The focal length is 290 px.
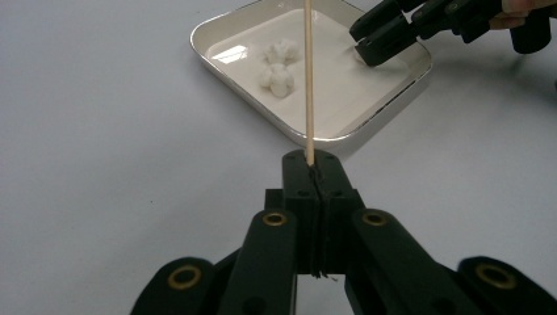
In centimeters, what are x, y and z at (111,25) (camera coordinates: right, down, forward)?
(-14.6, -11.5, 24.6)

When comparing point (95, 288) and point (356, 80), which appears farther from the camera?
point (356, 80)

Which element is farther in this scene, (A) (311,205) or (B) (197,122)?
(B) (197,122)

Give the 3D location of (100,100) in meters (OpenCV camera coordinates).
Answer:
(-0.123, -0.040, 0.196)

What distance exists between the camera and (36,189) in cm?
15.5

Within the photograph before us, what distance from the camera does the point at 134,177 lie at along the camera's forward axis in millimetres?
164

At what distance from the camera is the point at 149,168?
16.9cm

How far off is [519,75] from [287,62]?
0.680 ft

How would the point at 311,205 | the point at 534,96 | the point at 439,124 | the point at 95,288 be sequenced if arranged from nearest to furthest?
1. the point at 311,205
2. the point at 95,288
3. the point at 439,124
4. the point at 534,96

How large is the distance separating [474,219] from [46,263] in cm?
22.8

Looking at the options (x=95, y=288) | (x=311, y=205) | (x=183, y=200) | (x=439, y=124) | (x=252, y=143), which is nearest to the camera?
(x=311, y=205)

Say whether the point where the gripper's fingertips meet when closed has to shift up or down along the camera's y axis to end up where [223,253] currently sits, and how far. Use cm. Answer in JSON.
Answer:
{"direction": "down", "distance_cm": 4.1}

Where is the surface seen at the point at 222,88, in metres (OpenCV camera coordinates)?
(-0.042, -0.051, 0.212)

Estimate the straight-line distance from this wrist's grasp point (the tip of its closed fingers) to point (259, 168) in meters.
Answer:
0.065

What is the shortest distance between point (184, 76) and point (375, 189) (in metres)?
0.159

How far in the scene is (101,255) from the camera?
13.9cm

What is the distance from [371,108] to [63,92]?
0.219 meters

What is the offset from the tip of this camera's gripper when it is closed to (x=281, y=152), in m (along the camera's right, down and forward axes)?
(-0.008, -0.011, 0.069)

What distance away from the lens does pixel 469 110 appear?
219 mm

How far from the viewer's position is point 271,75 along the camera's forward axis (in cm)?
20.2

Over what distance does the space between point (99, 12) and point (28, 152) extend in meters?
0.156

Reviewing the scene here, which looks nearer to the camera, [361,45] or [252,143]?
[252,143]

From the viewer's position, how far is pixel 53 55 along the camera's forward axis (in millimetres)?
218

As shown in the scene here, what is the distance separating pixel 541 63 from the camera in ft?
0.861

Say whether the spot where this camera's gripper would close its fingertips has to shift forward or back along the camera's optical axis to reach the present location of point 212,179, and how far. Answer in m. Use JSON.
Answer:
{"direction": "forward", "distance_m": 0.054}

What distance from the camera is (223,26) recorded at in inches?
9.31

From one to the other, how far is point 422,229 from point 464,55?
0.192m
